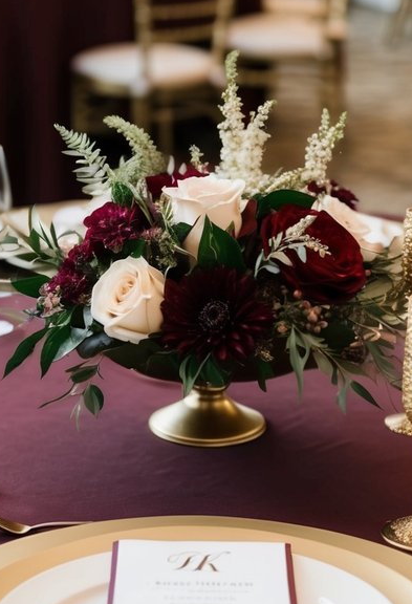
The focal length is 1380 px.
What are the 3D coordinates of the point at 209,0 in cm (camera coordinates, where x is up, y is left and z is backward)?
(110, -1, -498)

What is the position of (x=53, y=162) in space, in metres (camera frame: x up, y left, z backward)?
(0.46, 0.50, -4.51)

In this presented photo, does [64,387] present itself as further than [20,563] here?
Yes

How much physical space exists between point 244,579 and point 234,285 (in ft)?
0.82

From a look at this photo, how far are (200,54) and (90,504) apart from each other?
3857 mm

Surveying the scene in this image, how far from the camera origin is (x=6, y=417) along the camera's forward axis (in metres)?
1.30

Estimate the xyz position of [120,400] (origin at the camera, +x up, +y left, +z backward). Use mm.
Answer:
(-95, 84, -1354)

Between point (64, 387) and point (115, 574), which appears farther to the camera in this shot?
point (64, 387)

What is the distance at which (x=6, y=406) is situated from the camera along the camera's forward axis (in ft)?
4.37

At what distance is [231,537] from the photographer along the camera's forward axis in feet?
3.30

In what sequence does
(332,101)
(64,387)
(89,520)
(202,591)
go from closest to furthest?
(202,591) < (89,520) < (64,387) < (332,101)

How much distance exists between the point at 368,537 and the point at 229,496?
0.43ft

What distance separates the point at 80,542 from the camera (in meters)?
1.00

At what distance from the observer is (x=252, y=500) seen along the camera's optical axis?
1.14 meters

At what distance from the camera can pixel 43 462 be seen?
1.21 metres

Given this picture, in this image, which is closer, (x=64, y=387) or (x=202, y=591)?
(x=202, y=591)

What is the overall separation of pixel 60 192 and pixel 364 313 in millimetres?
3472

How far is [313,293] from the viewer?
1.11 meters

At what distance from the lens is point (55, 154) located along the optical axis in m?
4.53

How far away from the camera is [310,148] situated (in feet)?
3.96

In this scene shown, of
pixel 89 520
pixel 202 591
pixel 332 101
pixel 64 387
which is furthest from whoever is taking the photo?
pixel 332 101

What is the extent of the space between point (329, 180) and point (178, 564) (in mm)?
478
